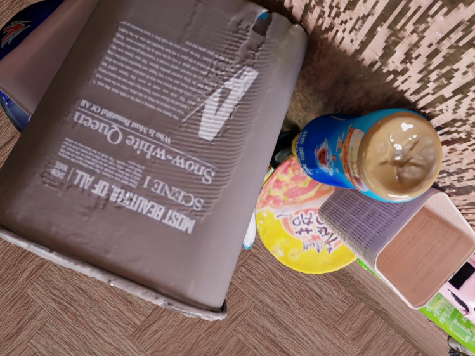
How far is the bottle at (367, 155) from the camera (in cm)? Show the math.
Endpoints: (293, 151), (442, 152)
True span ~ 12.6 cm
Span in pixels = sqrt((442 - 293)**2 + (152 - 151)**2) = 149 px
Focal length ~ 580 px
Distance = focal length * true span / span in pixels = 580 * 12.6 / 149 = 49.0 cm
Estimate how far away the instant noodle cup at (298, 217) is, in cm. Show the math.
Endpoints: (289, 156), (325, 273)
True span ~ 14.7 cm
Span in pixels = sqrt((325 - 289)**2 + (273 - 156)**2) = 122 px
Distance = focal length * true span / span in pixels = 580 * 14.7 / 122 = 69.9 cm
